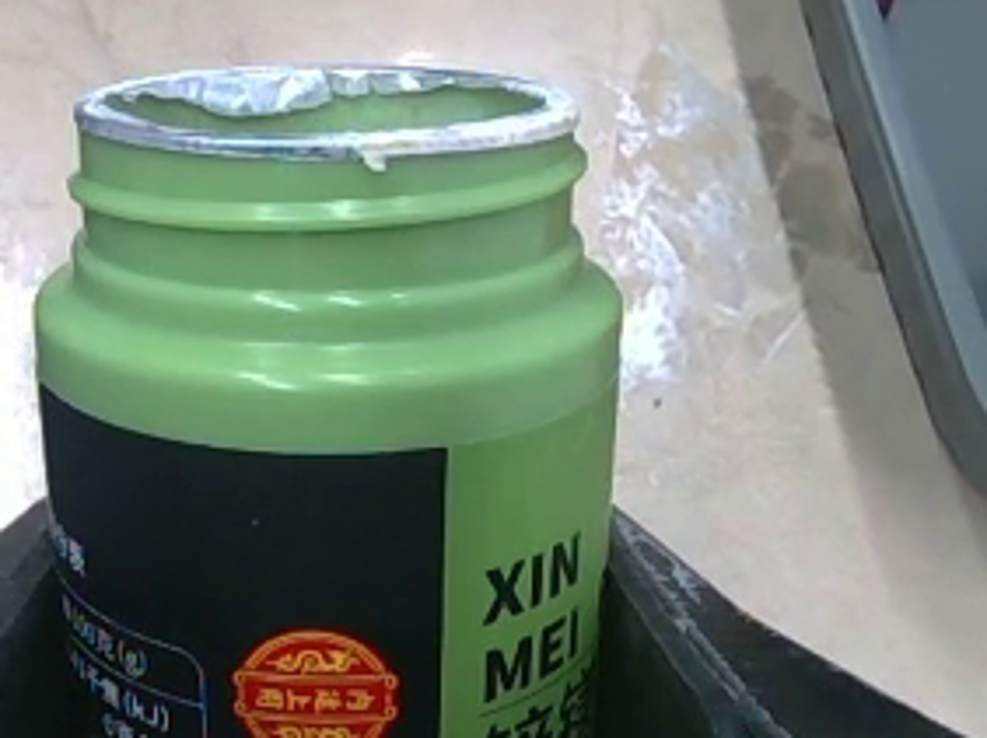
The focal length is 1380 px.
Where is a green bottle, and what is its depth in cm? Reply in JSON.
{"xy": [323, 666], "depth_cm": 10.1}
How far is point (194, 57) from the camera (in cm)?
40.6
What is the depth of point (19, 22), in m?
0.411
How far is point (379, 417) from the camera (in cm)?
9.4
